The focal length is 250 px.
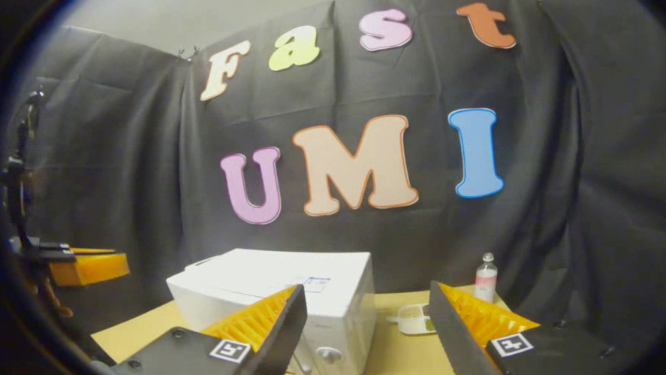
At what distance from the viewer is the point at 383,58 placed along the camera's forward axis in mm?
729

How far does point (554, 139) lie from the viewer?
561mm

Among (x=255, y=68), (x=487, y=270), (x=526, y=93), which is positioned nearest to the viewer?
(x=487, y=270)

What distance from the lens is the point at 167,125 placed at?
960mm

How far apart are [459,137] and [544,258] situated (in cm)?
61.5

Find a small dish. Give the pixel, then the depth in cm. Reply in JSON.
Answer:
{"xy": [415, 319], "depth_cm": 54.9}

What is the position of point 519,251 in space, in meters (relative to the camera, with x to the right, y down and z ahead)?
(0.637, 0.259, 0.632)

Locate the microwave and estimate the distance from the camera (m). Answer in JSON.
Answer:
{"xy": [342, 325], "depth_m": 0.308}

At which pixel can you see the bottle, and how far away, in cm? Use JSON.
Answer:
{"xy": [485, 276], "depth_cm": 51.8}

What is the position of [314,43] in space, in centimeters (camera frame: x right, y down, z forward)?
(-9.3, -64.5, 81.0)

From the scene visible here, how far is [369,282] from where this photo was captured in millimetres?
519

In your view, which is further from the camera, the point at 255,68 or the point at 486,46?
the point at 255,68

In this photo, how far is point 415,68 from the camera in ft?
2.286

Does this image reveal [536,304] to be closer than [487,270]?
No

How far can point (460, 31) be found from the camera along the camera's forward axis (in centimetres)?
63.3

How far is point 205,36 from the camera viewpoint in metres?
1.015

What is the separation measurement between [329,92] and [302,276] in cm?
66.8

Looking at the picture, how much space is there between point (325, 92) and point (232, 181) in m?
0.526

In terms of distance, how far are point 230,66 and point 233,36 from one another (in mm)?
247

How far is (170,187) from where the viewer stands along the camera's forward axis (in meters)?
0.966
